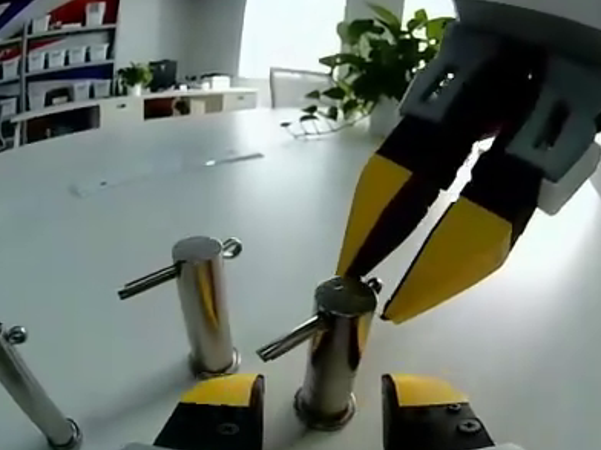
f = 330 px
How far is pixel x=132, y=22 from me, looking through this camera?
~392.5 cm
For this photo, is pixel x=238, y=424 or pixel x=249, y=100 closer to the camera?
pixel x=238, y=424
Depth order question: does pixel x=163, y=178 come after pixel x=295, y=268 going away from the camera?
yes
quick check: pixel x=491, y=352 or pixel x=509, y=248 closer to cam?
pixel x=509, y=248
